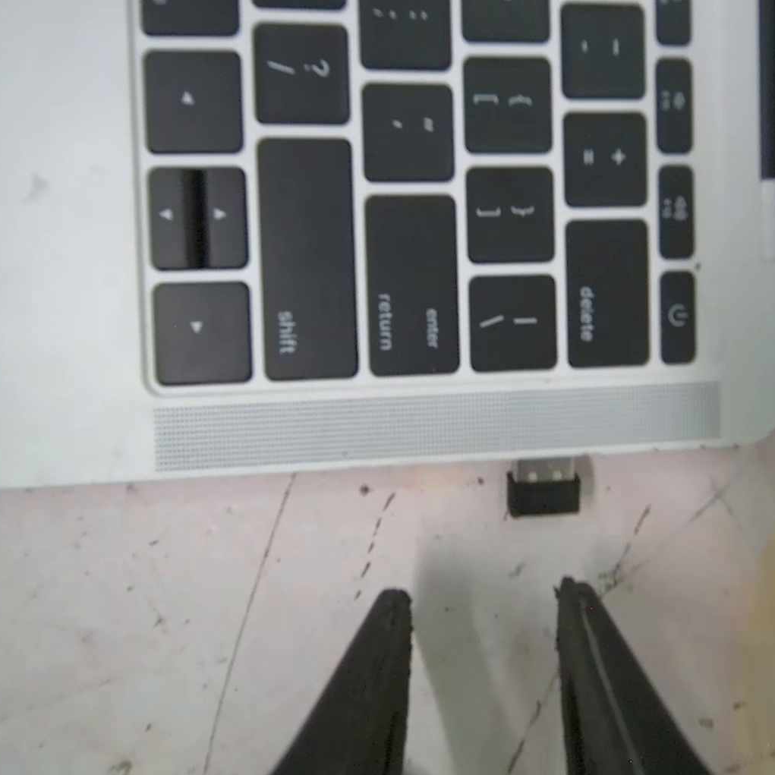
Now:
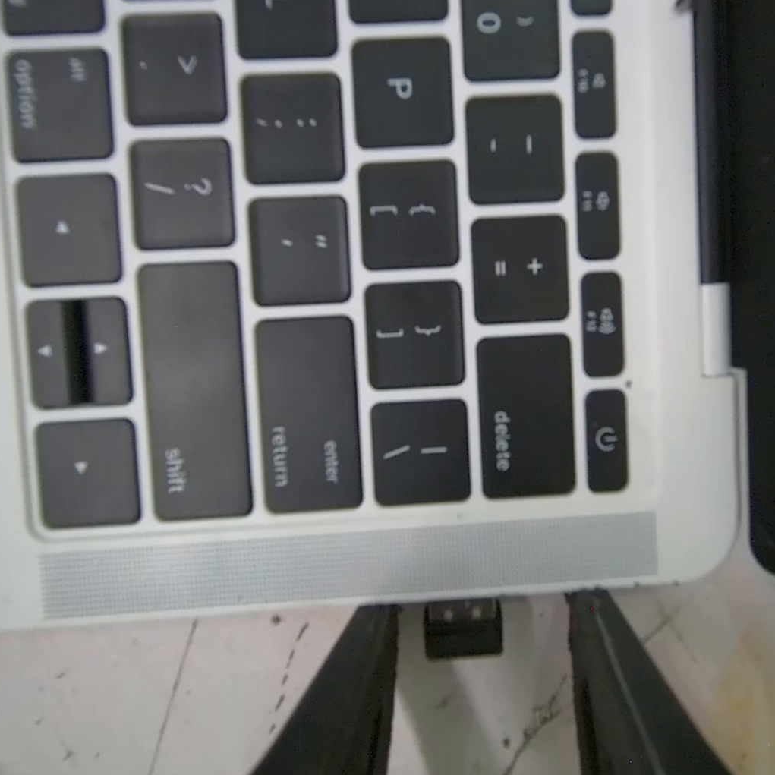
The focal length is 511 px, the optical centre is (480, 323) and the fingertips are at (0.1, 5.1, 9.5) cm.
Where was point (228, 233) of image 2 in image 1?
[343, 113]
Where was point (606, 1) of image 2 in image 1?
out of view
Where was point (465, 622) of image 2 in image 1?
[547, 483]
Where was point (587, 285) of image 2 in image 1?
[663, 175]
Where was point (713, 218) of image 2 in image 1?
[772, 123]
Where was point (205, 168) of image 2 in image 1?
[324, 51]
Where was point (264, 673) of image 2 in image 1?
[351, 541]
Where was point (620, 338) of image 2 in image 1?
[691, 225]
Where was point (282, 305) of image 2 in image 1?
[391, 182]
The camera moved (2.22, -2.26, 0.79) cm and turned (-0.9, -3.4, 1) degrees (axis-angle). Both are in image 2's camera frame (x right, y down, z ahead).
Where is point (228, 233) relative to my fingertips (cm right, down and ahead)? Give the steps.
Same point in image 1: (343, 113)
Lens distortion: small
With the camera's turn undone = (343, 113) rotated by (0.9, 3.4, -1) degrees = (371, 109)
Parallax in x = 371 - 228 = 143 px
Pixels from centre = 371 - 480 = -109 px
Depth = (focal length * move right - pixels from centre * move ahead) / parallax = (511 * 2.22 - (-109) * 0.79) / 143 = (1134.42 - (-86.11)) / 143 = 1220.53 / 143 = 8.5 cm
Right of the camera = (x - centre x) * depth / focal length = (228 - 480) * 8.5 / 511 = -4.2 cm
Down from the camera = (y - centre y) * depth / focal length = (233 - 323) * 8.5 / 511 = -1.5 cm
From the fingertips = (right, down, depth) - fingertips = (-4.2, -1.5, 8.5) - (0.1, 5.1, 9.5) = (-4.3, -6.6, -1.0) cm
Would closing now pinch that exact spot? no
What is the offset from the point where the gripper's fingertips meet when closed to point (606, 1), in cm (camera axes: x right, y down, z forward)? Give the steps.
Same point in image 1: out of view, so can't triangulate
Depth by eye ~ 8.6 cm
Right of the camera ~ 2.1 cm
Down from the camera ~ -5.0 cm
From the fingertips = (right, down, depth) - fingertips = (2.1, -5.0, 8.6) - (0.1, 5.1, 9.5) = (2.0, -10.1, -0.9) cm
Would closing now pinch that exact spot? no
